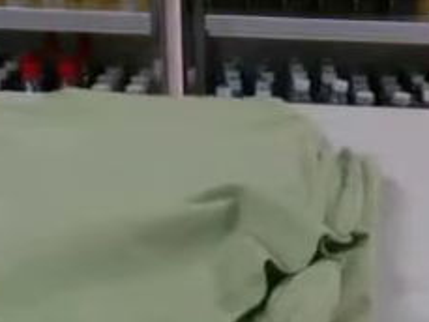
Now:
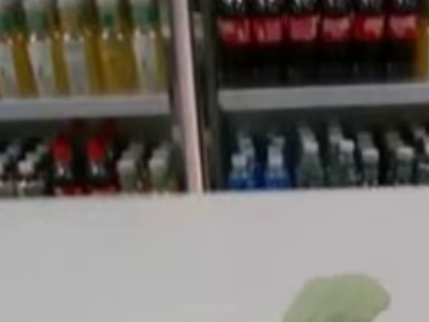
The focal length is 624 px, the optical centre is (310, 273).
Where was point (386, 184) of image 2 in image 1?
hidden
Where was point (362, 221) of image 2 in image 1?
[357, 140]
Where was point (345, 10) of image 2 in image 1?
out of view
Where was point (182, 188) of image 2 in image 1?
hidden
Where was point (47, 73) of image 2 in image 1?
out of view
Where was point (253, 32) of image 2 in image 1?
out of view
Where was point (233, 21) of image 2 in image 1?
out of view
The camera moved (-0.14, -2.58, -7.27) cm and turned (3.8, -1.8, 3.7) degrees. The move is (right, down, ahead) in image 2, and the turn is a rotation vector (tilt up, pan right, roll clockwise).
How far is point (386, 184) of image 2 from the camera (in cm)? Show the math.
Same point in image 1: hidden, so can't triangulate
Estimated depth ~ 146.6 cm
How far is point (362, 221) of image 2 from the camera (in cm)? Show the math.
Same point in image 1: (357, 140)
Lens distortion: small
Corrected for the turn = (357, 140) rotated by (-3.8, 1.8, -3.7) degrees = (369, 179)
Shift in y = 179 - 221 = -42 px
Pixels from centre = 179 - 273 = -94 px
Depth = (focal length * move down - pixels from centre * move ahead) / shift = (624 * (-2.58) - (-94) * (-7.27)) / (-42) = (-1609.92 - 683.38) / (-42) = -2293.3 / (-42) = 54.6 cm
